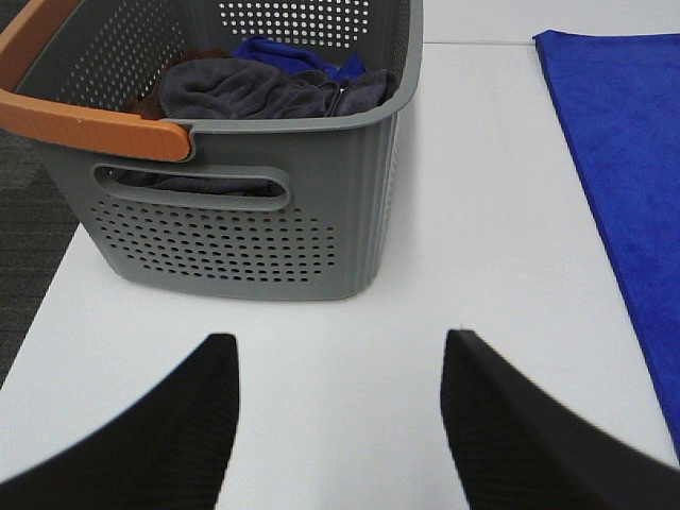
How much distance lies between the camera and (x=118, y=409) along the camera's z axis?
368 mm

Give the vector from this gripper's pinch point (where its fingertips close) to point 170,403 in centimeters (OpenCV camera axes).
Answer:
(-2.7, -0.4, -3.5)

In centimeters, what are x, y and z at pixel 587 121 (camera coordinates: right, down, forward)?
(27.2, -12.1, 57.9)

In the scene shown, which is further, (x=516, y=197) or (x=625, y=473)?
(x=516, y=197)

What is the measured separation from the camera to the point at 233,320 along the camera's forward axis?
414 millimetres

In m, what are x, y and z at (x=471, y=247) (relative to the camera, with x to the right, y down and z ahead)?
(0.117, 0.013, 0.462)

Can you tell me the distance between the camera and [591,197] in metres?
0.503

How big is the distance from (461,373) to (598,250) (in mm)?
408

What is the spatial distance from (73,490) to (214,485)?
0.044 m

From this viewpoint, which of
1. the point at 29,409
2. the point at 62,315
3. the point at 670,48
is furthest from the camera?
the point at 670,48

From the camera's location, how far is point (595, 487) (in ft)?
0.205

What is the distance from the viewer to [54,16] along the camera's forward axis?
373 mm

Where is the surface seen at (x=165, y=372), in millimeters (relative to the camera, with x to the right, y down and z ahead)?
(-126, 103, 386)

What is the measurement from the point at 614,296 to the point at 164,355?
357 millimetres

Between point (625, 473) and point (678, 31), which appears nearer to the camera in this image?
point (625, 473)

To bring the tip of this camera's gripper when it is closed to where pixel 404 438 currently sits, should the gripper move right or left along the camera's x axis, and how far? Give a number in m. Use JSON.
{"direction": "right", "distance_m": 0.044}

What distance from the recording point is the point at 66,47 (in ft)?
1.276

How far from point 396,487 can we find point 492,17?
63.5cm

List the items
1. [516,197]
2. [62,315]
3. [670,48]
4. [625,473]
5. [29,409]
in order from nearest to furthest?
[625,473] < [29,409] < [62,315] < [516,197] < [670,48]

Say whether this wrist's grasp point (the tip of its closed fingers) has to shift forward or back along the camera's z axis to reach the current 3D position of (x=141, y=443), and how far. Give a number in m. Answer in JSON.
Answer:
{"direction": "back", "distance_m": 0.047}

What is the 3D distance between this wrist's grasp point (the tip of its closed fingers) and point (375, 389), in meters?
0.269

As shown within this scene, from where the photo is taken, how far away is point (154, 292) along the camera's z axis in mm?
431

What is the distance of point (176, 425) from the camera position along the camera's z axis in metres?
0.079

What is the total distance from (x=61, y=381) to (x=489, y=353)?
36.9cm

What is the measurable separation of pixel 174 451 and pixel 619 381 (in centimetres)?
38.5

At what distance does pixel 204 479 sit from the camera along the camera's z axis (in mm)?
94

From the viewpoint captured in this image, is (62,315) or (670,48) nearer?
(62,315)
